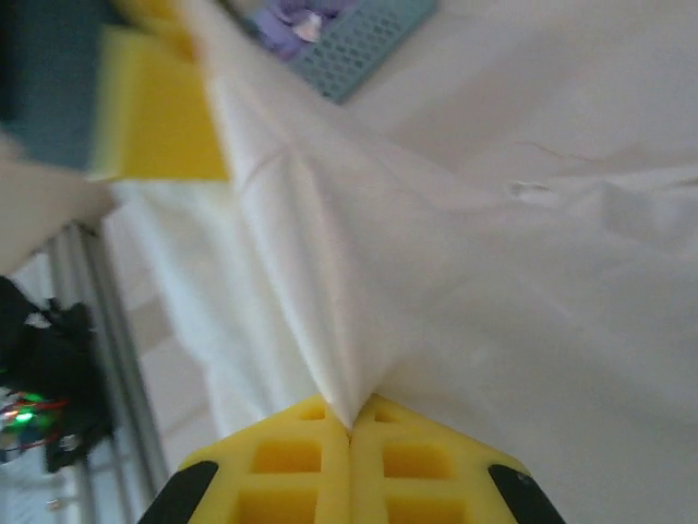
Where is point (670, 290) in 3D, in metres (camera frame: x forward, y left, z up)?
(0.259, -0.198, -0.018)

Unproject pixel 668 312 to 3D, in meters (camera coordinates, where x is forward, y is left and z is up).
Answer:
(0.255, -0.193, -0.030)

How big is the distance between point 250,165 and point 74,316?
0.52 metres

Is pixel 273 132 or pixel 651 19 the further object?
pixel 651 19

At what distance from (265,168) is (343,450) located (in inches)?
2.21

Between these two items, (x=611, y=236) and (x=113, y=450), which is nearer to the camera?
(x=611, y=236)

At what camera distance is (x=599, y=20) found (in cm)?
42.8

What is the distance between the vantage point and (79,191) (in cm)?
64.5

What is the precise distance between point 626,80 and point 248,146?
0.41m

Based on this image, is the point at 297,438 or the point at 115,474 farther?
the point at 115,474

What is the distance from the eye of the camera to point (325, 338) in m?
0.08

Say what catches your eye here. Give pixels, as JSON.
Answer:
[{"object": "cloth", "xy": [491, 274]}]

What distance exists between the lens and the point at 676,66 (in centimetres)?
35.7

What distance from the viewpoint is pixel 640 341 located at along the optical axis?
9.85 inches

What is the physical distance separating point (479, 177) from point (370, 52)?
0.25m

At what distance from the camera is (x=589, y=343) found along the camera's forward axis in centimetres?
25.3

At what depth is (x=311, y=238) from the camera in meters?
0.09

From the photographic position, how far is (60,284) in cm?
57.1
